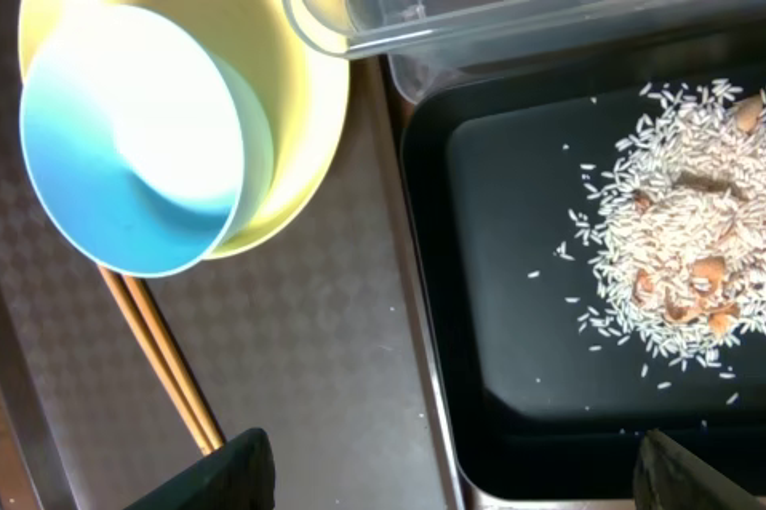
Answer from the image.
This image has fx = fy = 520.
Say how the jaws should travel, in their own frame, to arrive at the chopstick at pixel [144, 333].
Left by 187 mm, then down by 86 mm, then forward by 201 mm
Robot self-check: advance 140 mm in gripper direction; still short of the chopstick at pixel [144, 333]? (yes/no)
Yes
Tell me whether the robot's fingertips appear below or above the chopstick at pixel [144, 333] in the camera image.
Below
